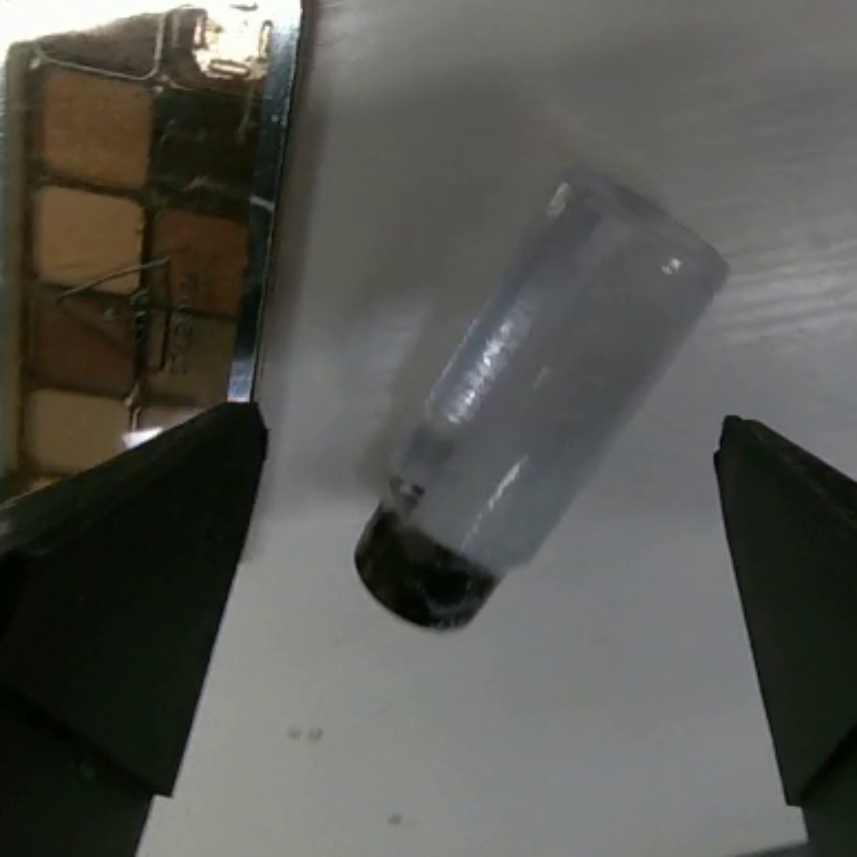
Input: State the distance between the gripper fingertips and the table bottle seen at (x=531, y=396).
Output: 10 mm
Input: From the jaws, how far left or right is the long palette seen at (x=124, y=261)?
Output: 68 mm left
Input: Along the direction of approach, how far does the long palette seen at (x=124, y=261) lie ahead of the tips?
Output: 30 mm
